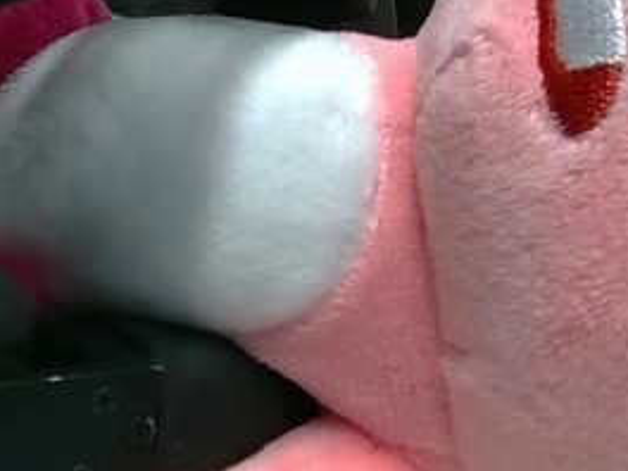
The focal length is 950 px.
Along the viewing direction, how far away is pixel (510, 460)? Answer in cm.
about 10 cm
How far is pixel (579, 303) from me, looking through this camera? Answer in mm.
about 89 mm
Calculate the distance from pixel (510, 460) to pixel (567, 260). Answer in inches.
about 1 in
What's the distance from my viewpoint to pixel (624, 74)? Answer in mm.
about 91 mm
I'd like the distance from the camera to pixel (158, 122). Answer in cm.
about 11 cm
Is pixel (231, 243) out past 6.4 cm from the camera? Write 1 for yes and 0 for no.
1
